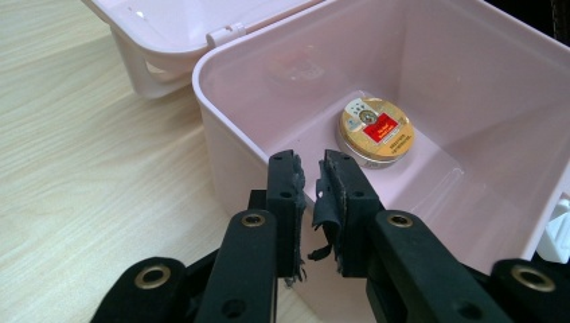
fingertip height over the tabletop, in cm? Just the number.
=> 12.6
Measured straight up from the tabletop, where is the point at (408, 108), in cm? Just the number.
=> 1.9
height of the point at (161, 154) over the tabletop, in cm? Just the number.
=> 0.0
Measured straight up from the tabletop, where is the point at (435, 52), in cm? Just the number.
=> 8.1
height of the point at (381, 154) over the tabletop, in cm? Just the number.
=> 2.3
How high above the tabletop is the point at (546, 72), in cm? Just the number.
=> 11.1
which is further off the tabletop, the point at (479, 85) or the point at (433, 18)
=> point at (433, 18)
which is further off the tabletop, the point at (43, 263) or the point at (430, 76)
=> point at (430, 76)
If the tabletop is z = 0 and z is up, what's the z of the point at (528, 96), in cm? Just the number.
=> 9.2
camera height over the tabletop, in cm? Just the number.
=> 22.5
